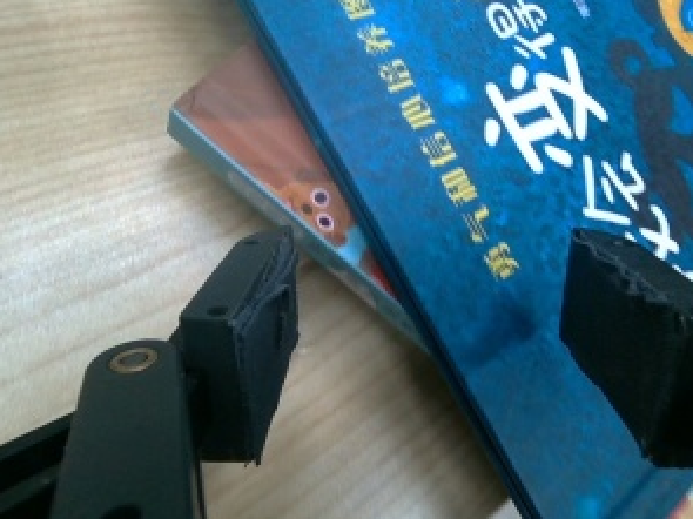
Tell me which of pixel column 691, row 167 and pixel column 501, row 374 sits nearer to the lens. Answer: Pixel column 501, row 374
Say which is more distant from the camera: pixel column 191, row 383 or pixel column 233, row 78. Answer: Pixel column 233, row 78
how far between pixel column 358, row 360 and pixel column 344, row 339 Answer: ~0.6 cm
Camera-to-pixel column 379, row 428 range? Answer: ~12.1 cm
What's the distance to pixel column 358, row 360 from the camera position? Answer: ~12.3 cm
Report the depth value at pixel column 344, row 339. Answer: ~12.3 cm
